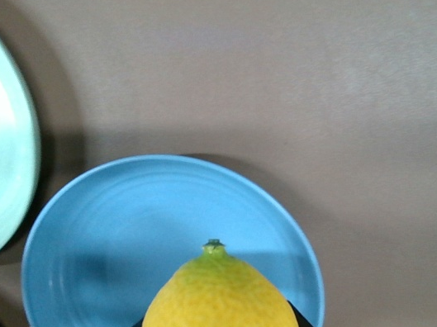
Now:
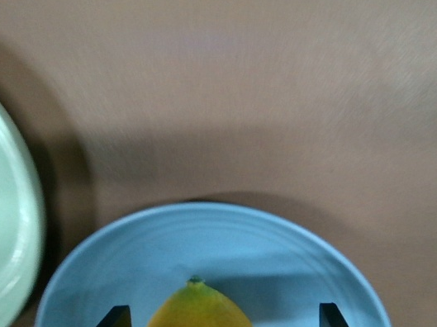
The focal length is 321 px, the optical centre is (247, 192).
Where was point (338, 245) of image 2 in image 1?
[285, 206]
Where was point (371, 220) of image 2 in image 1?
[314, 187]
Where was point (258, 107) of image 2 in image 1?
[227, 83]
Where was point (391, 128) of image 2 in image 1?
[334, 110]
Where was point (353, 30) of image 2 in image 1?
[308, 27]
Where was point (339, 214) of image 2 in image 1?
[288, 179]
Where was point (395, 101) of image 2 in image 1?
[338, 88]
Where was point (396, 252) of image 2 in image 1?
[333, 216]
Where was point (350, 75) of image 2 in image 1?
[303, 64]
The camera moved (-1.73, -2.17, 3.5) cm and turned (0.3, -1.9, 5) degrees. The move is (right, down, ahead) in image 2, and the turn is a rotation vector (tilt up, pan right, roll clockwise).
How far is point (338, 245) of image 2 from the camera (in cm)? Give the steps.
Match in image 1: (285, 206)
Lens distortion: small
Corrected for the turn = (285, 206) rotated by (-0.3, 1.9, -5) degrees = (297, 204)
Shift in x = 297 - 338 = -41 px
Pixels from centre = 297 - 247 = 50 px
Depth = (focal length * move right - pixels from centre * move ahead) / shift = (321 * (-1.73) - 50 * 3.5) / (-41) = (-555.33 - 175) / (-41) = -730.33 / (-41) = 17.8 cm
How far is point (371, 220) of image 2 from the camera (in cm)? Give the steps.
Match in image 1: (314, 187)
Lens distortion: small
Corrected for the turn = (314, 187) rotated by (-0.3, 1.9, -5) degrees = (325, 182)
Shift in x = 325 - 371 = -46 px
Pixels from centre = 325 - 247 = 78 px
Depth = (focal length * move right - pixels from centre * move ahead) / shift = (321 * (-1.73) - 78 * 3.5) / (-46) = (-555.33 - 273) / (-46) = -828.33 / (-46) = 18.0 cm
